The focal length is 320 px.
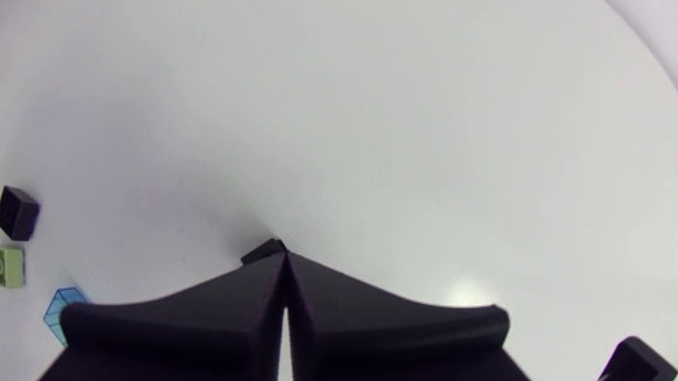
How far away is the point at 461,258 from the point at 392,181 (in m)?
0.06

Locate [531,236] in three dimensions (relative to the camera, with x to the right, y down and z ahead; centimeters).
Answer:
(13.1, 3.1, 18.6)

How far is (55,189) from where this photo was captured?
16.1 centimetres

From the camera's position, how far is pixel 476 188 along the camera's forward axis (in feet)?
0.61

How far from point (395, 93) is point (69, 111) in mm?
236

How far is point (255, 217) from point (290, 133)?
0.171 feet

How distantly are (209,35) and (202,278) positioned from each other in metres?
0.16

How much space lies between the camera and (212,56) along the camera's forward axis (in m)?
0.18

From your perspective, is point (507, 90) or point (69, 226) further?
point (507, 90)

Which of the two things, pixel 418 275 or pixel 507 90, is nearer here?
pixel 418 275

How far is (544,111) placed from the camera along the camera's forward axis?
0.20 meters

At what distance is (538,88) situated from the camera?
204mm

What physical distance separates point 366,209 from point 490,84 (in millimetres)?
127

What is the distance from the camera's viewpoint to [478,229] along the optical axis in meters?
0.18

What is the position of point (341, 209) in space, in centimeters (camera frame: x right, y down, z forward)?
(0.1, 1.0, 17.8)

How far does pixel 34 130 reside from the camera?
16.4 centimetres

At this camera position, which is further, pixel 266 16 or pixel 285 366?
pixel 266 16

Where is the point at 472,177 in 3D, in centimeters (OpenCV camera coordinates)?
(8.4, -0.7, 18.8)

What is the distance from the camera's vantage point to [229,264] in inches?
6.61

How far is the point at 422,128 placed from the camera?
189 millimetres

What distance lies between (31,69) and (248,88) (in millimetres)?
223
